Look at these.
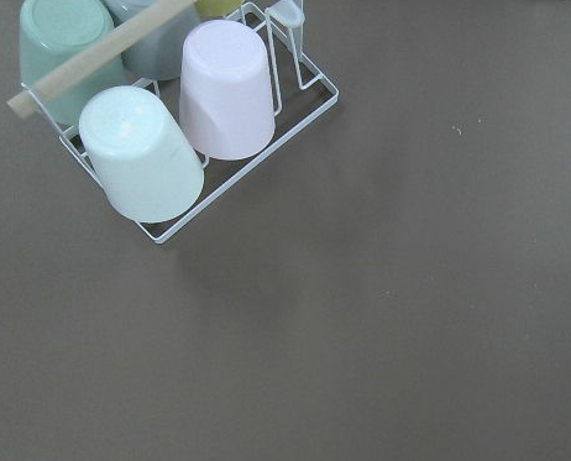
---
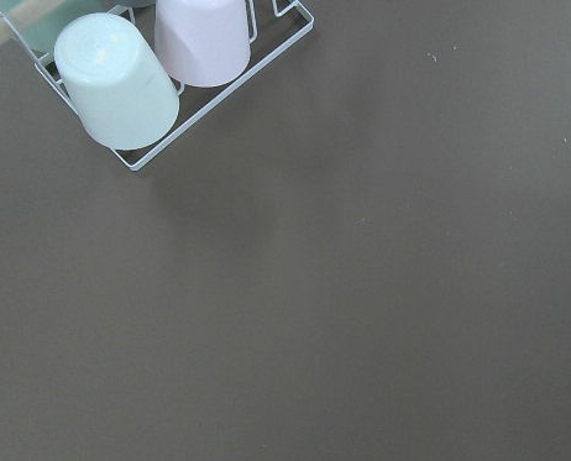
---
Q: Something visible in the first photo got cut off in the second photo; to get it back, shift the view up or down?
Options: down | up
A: up
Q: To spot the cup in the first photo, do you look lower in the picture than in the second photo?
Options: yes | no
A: yes
